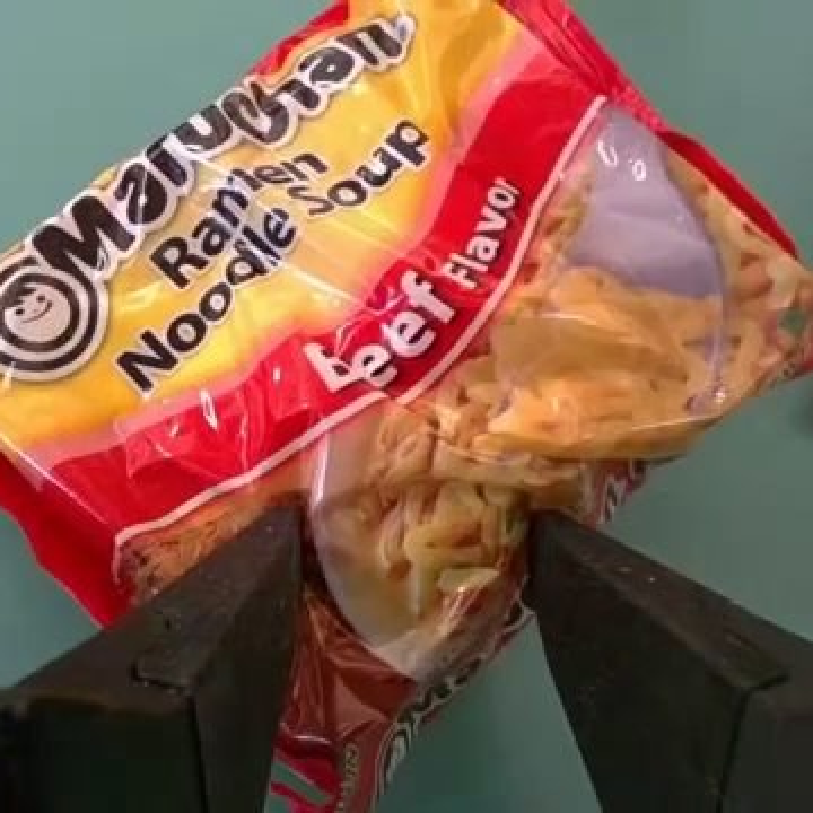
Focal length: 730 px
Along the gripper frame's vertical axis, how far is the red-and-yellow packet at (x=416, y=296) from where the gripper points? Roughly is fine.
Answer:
4 cm up
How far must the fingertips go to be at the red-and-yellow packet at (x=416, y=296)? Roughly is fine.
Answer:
4 cm
